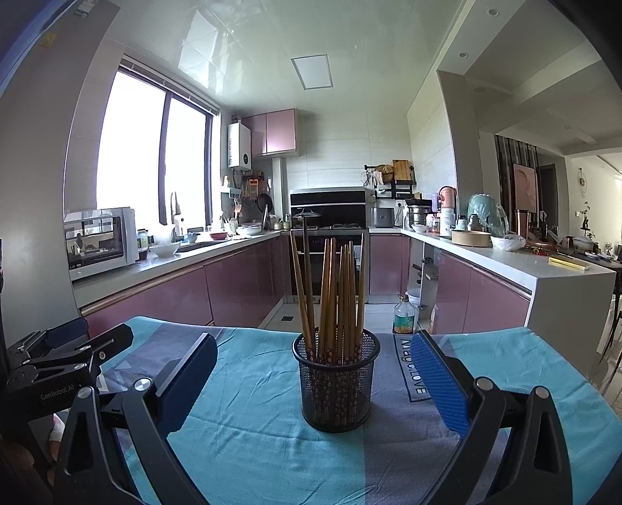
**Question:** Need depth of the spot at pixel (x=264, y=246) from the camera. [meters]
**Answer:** 2.101 m

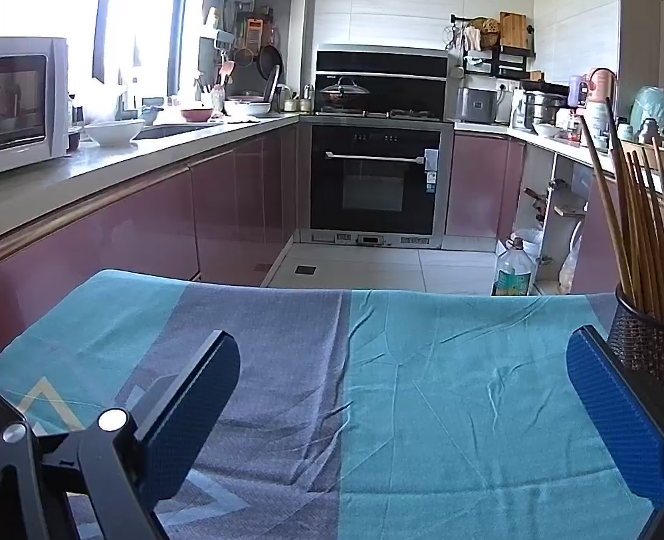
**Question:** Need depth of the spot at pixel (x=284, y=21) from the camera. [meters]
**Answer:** 2.611 m

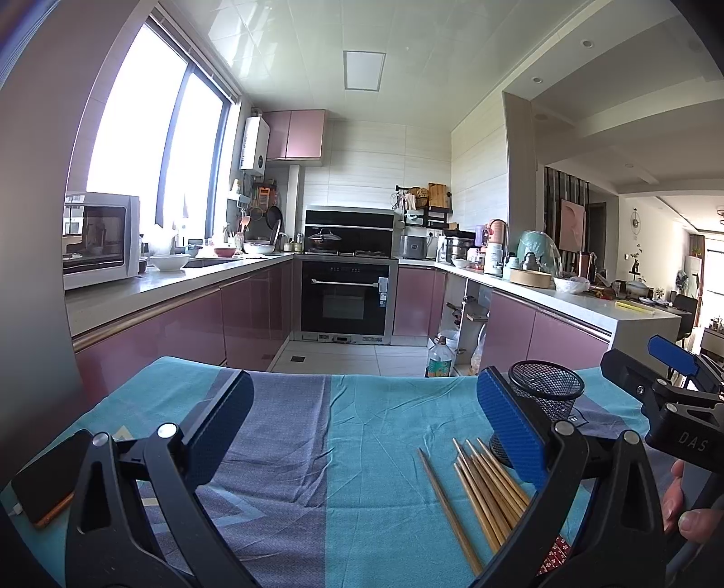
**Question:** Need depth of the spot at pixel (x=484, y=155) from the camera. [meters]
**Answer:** 1.978 m

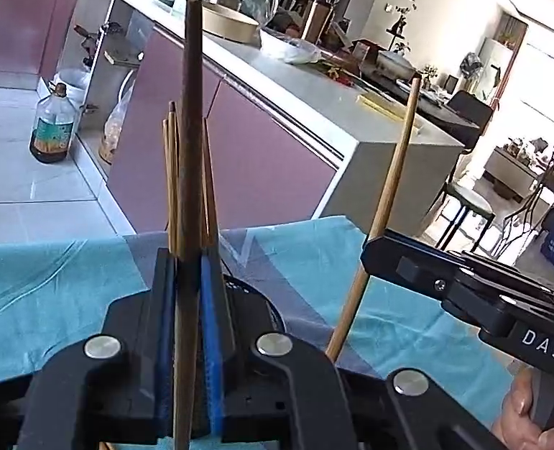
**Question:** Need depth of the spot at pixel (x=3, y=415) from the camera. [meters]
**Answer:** 0.063 m

